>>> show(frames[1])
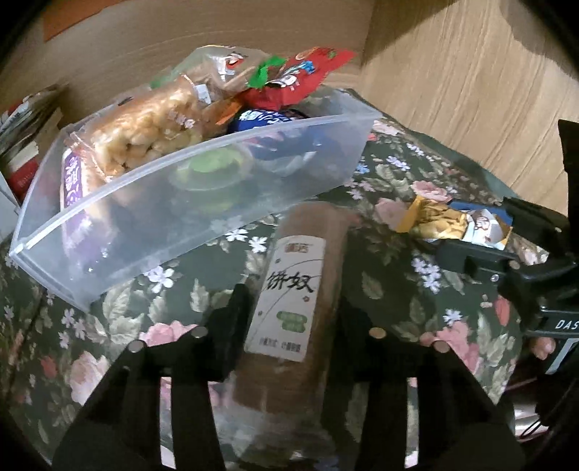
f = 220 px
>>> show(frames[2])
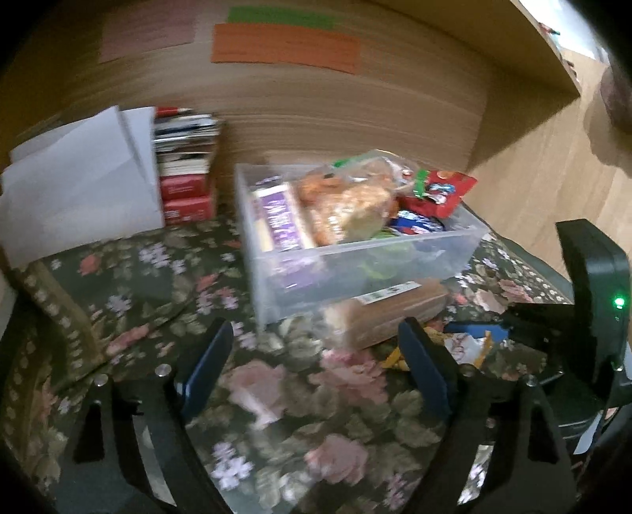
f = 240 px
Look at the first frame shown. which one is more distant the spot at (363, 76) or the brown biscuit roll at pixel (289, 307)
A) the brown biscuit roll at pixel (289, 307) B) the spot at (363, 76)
B
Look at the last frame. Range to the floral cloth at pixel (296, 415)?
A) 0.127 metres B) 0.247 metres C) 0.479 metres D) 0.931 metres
A
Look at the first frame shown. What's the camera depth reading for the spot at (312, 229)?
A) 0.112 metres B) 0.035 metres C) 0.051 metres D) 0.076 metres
A
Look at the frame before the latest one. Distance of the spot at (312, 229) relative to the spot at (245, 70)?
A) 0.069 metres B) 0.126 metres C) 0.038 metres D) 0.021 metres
B
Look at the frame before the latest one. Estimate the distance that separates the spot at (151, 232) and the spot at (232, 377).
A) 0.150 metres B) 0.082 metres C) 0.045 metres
B
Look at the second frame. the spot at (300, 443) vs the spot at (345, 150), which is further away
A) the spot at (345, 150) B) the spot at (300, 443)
A
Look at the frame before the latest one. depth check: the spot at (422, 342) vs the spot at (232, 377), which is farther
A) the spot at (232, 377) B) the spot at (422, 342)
B
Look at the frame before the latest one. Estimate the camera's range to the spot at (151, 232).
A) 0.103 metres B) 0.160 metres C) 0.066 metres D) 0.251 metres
A
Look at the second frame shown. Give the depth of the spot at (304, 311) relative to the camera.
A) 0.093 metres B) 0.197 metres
B
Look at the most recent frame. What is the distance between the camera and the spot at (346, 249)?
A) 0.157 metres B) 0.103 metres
A
